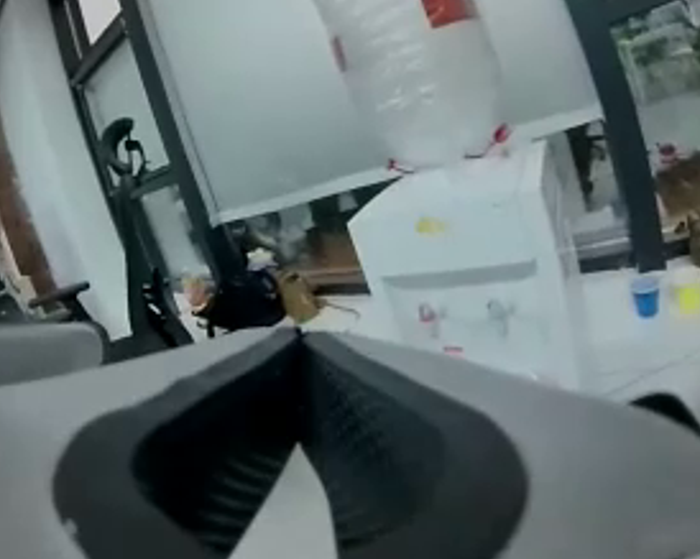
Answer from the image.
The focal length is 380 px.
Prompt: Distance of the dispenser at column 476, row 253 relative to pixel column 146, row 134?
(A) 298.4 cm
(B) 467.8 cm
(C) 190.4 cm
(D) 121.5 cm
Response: C

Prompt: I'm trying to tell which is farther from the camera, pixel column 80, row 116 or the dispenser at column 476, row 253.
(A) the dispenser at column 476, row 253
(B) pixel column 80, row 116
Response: B

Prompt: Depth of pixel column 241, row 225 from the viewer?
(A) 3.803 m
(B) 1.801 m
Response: B

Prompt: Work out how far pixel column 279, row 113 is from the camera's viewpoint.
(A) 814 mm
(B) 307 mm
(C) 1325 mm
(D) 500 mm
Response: C

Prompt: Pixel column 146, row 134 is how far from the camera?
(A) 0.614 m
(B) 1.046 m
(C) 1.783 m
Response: C

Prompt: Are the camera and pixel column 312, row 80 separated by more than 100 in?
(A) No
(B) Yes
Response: A

